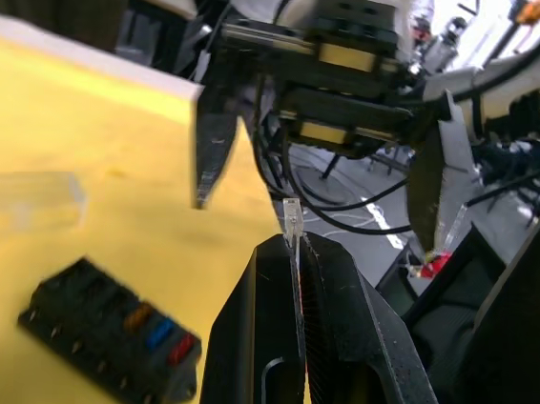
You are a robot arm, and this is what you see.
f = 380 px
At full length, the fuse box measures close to 9.9 cm.
